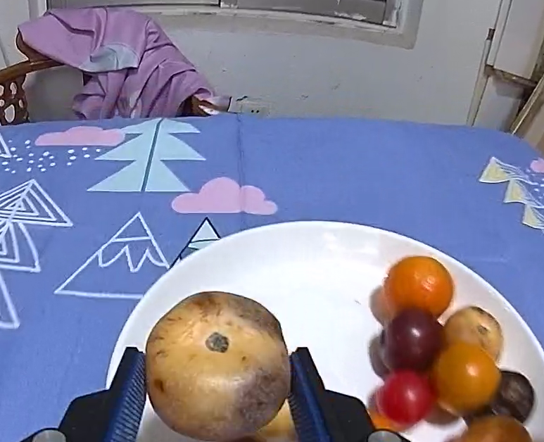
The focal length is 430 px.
What's the length of the vector from the spot at (285, 368) to the spot at (77, 260)? I need it in centimetres. Just the number.
22.9
What's the length of the vector from the spot at (362, 139) to the spot at (474, 93)? I need it in centimetres. Just the number.
116.8
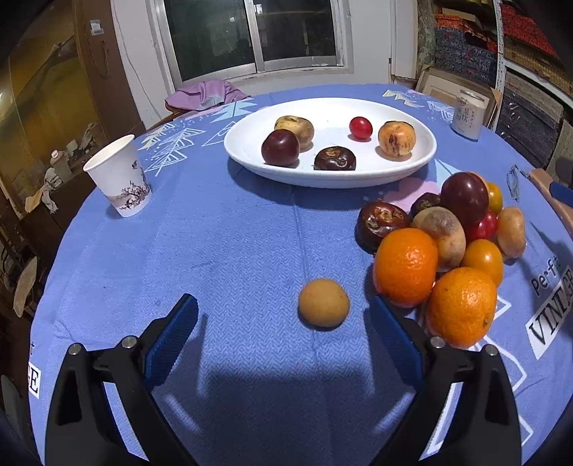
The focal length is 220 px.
What's the length of the vector from the spot at (182, 292) to the spot at (335, 297)? I need it in centimetres. Just the number.
10.7
What's the length of the vector from the spot at (202, 350) to the spot at (429, 168)? I need it in centimetres. Just the number.
28.6
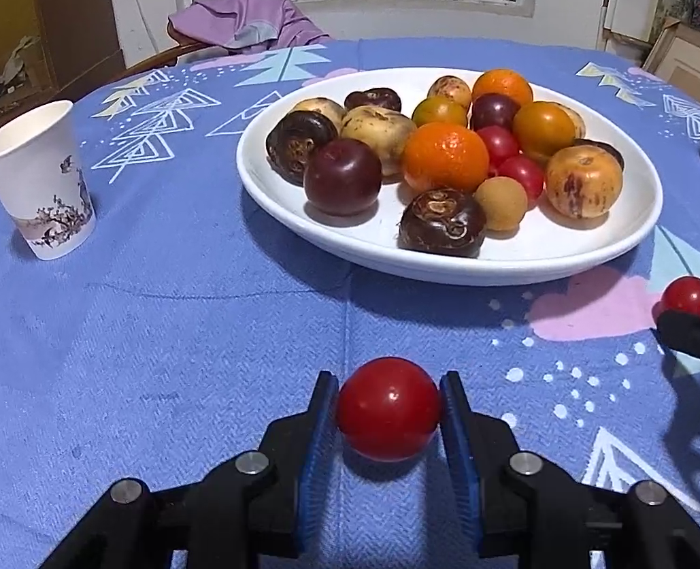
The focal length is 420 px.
What's the length of the vector from the spot at (293, 160) to the spot at (533, 335)? I need it in centimetres. Just the number.
15.5
What's the length of the vector from the spot at (667, 399) to the spot at (343, 326)? I need it in centimetres. Just the number.
14.7
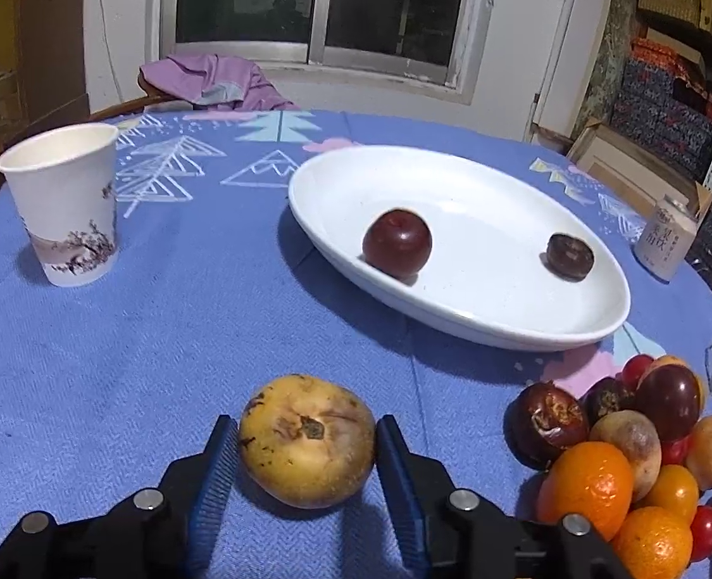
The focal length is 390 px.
What's the length of the vector from the spot at (53, 133) to the spot at (614, 489)? I need it in centimetres. Just the number.
33.3
What's the length of the vector from the spot at (449, 121) to the spot at (373, 204)? I need it in centimetres. Just the number.
125.6
